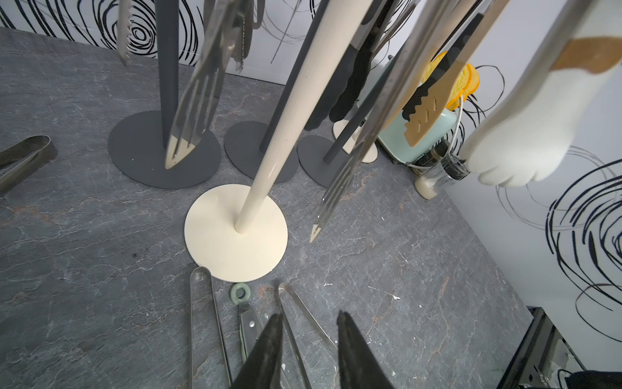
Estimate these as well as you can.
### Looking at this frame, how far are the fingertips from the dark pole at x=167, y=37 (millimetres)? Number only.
264

